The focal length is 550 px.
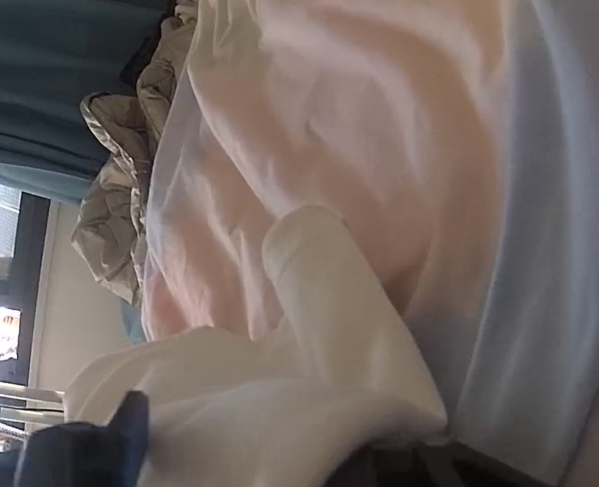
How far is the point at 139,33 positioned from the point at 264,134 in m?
1.256

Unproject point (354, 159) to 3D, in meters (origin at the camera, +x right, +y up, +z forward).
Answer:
(0.024, 0.036, 0.235)

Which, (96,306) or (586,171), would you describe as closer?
(586,171)

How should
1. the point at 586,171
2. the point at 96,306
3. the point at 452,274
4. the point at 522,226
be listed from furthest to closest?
the point at 96,306, the point at 452,274, the point at 522,226, the point at 586,171

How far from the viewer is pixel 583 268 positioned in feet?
0.375

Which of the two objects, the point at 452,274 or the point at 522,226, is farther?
the point at 452,274

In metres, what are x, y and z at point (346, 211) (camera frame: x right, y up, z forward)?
(0.020, 0.014, 0.232)

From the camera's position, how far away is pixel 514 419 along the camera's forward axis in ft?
0.407

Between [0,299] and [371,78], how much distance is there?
1.654 meters

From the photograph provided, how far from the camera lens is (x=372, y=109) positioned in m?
0.227

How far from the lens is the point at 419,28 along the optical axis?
0.200m

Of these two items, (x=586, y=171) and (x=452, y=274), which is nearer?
(x=586, y=171)

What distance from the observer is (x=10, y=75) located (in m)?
1.299

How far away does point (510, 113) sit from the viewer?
0.149 meters

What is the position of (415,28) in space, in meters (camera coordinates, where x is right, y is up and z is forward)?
(0.048, 0.084, 0.202)

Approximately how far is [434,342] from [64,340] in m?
1.602

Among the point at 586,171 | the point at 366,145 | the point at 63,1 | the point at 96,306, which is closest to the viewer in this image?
the point at 586,171

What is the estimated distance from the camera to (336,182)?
244 millimetres

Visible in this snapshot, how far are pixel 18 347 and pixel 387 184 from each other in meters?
1.672

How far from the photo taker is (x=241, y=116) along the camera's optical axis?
0.350m

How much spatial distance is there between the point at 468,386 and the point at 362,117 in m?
0.131

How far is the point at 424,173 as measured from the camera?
0.191 m

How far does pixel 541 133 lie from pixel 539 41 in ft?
0.087
